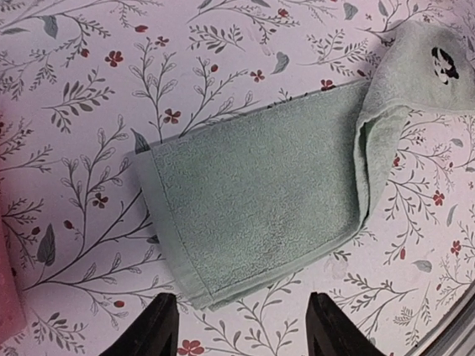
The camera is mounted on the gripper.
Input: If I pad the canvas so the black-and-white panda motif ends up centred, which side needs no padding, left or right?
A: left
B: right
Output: A
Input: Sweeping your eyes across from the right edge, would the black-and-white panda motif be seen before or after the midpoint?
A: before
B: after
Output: A
